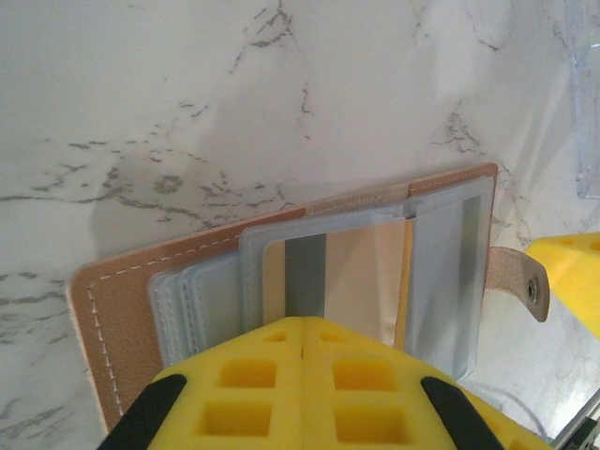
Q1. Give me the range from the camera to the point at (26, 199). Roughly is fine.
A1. 6 cm

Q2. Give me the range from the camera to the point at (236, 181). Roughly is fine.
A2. 9 cm

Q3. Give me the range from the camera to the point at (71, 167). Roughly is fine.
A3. 7 cm

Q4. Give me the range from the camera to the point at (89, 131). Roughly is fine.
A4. 7 cm

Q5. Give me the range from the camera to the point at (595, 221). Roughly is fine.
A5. 29 cm

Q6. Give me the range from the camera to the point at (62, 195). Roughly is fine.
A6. 7 cm

